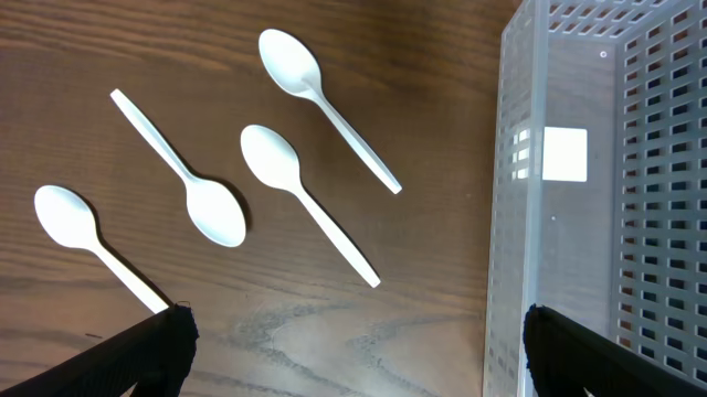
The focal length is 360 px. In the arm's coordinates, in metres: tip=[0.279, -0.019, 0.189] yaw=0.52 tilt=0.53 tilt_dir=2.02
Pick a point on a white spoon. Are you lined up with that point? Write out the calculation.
White spoon: pixel (64, 214)
Going straight down, the gripper lands at: (344, 257)
Gap right in the picture ≈ -0.228 m
Gap up in the picture ≈ 0.032 m
Picture right, in the arm's axes = (cos(yaw), sin(yaw)) = (cos(0.52), sin(0.52)) = (0.868, 0.497)
Picture up, in the arm's axes = (-sin(yaw), cos(yaw)) = (-0.497, 0.868)
Move = gap right × picture right + gap up × picture up = -0.228 × (0.868, 0.497) + 0.032 × (-0.497, 0.868) = (-0.214, -0.086) m
Target = tip + move = (0.279, -0.019) + (-0.214, -0.086) = (0.065, -0.105) m
Length of the move = √((-0.214)² + (-0.086)²) = 0.231 m
Lined up (within 0.02 m)? 0.231 ≥ 0.02, so no
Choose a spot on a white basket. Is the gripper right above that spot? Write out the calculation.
White basket: pixel (600, 224)
Going straight down, the gripper lands at: (344, 257)
Gap right in the picture ≈ 0.215 m
Gap up in the picture ≈ 0.029 m
Picture right, in the arm's axes = (cos(yaw), sin(yaw)) = (cos(0.52), sin(0.52)) = (0.868, 0.497)
Picture up, in the arm's axes = (-sin(yaw), cos(yaw)) = (-0.497, 0.868)
Move = gap right × picture right + gap up × picture up = 0.215 × (0.868, 0.497) + 0.029 × (-0.497, 0.868) = (0.172, 0.132) m
Target = tip + move = (0.279, -0.019) + (0.172, 0.132) = (0.451, 0.113) m
Length of the move = √(0.172² + 0.132²) = 0.217 m
Lined up (within 0.02 m)? 0.217 ≥ 0.02, so no
